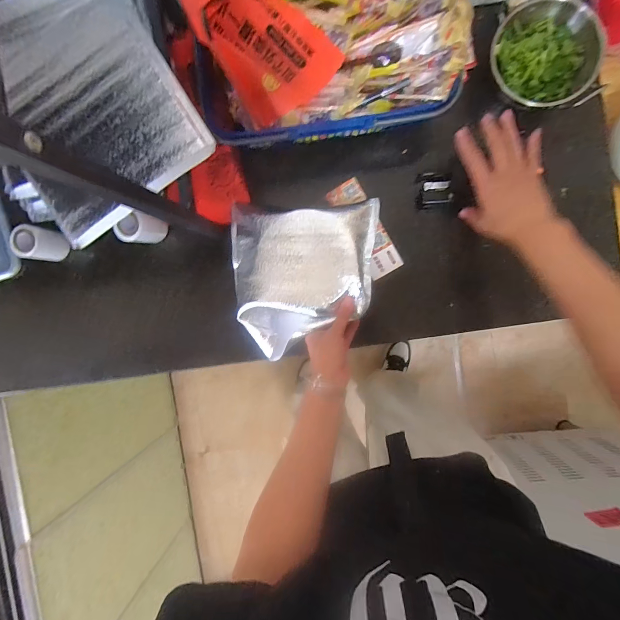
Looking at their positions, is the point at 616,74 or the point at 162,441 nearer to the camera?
the point at 616,74

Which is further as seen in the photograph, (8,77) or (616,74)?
(616,74)

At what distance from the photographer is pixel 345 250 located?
474 mm

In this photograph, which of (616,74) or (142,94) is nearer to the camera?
(142,94)

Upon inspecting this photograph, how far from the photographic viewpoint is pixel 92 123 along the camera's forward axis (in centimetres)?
43.5

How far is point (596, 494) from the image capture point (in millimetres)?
776

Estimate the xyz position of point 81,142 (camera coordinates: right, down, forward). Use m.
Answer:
(-0.296, -0.216, 0.437)

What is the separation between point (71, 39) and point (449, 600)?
0.703 m

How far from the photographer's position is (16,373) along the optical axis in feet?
2.128

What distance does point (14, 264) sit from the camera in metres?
0.589

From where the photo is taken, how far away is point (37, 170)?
231 mm

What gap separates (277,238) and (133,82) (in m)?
0.263

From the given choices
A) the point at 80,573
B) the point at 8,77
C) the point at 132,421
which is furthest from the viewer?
the point at 132,421

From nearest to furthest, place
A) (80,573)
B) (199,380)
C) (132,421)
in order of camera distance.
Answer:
(80,573), (132,421), (199,380)

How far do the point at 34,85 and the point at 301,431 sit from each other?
556 mm

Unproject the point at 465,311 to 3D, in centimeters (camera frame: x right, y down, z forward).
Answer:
(24.1, 0.3, 52.5)

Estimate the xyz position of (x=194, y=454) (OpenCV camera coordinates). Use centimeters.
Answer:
(-47.5, 59.5, 138.8)

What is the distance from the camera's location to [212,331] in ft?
1.895

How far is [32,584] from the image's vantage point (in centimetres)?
69.9

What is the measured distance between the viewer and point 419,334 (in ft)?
1.750

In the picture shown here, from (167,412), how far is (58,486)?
462 mm

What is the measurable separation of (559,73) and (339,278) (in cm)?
40.7

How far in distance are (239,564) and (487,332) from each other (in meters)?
1.195
